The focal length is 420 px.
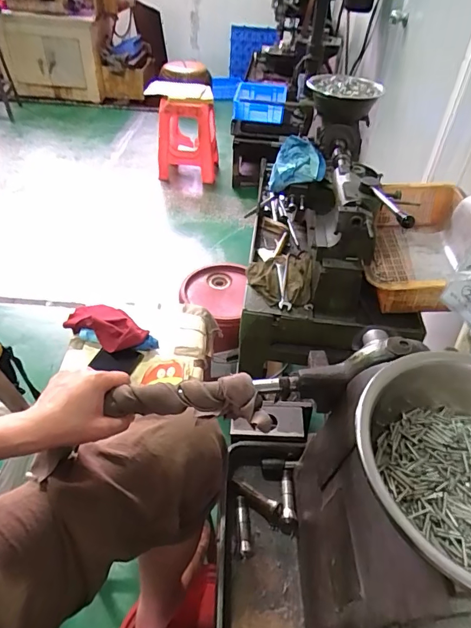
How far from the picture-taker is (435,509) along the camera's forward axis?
0.985ft

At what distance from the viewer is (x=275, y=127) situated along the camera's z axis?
8.398 feet

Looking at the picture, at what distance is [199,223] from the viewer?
2682 millimetres

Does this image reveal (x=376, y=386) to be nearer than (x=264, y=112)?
Yes

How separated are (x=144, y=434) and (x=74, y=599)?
0.568 feet

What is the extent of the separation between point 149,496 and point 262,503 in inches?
7.13

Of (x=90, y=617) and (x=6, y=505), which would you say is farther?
(x=90, y=617)

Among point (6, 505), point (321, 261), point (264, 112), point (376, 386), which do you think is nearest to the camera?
point (376, 386)

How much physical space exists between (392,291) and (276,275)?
24.1cm

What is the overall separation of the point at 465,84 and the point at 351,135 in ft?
1.626

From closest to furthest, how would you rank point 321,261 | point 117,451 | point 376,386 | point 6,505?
point 376,386 → point 6,505 → point 117,451 → point 321,261

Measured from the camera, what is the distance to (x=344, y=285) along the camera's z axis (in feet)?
2.753

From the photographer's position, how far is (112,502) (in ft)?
1.467

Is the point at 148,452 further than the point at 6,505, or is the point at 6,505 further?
the point at 148,452

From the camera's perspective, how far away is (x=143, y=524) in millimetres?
471

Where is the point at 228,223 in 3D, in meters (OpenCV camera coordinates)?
(-0.040, -0.559, 2.623)

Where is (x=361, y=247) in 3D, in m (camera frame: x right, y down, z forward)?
(0.241, -0.127, 0.797)

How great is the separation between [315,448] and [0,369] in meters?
0.615

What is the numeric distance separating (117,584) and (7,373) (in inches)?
26.48

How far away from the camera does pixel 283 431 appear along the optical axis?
640 millimetres

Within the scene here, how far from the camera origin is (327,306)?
2.905ft

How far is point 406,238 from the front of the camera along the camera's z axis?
108.9 cm

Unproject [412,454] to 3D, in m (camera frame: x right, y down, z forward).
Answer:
(0.141, 0.112, 0.330)
